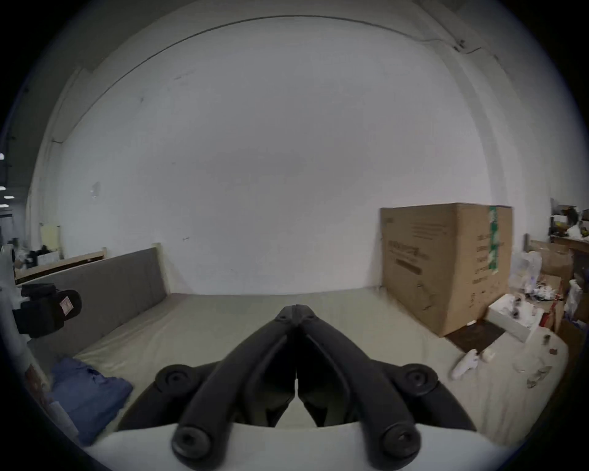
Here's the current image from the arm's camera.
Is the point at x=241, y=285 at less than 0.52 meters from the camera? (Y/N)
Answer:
N
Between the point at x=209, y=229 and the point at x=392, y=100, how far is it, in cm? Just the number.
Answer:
156.7
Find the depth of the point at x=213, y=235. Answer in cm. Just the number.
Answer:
101.7
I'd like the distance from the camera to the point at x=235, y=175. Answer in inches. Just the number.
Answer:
38.4
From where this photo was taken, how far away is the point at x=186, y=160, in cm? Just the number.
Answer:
97.2
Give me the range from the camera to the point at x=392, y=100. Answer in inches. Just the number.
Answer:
34.5
